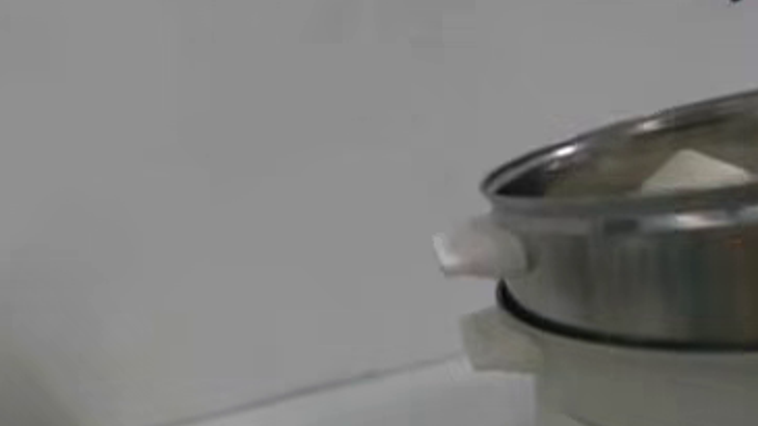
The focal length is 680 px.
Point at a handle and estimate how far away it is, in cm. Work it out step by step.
Position in the image: (480, 252)
Endpoints: (439, 261), (517, 239)
Apparent size = √((517 - 439)² + (261 - 239)²) = 81 px
True size ≈ 4.4 cm
Depth = focal length · true size / apparent size = 680 · 4.4 / 81 = 36.9 cm
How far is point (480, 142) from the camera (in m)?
0.695
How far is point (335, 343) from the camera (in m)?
0.752
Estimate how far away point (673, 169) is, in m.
0.443
